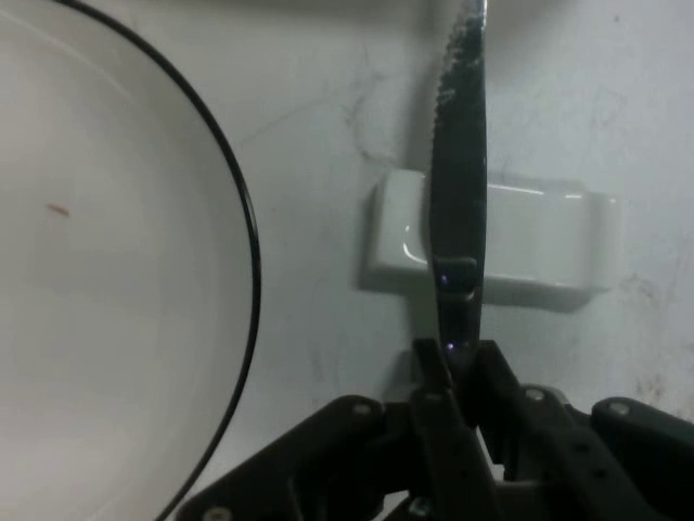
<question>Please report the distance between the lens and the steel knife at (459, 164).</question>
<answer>18.0 centimetres</answer>
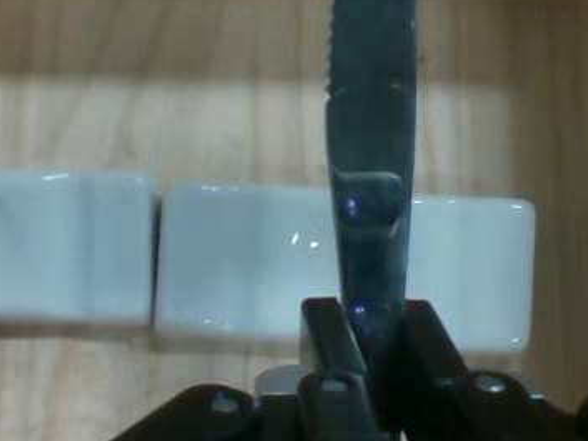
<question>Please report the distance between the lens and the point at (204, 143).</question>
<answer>31.7 centimetres</answer>
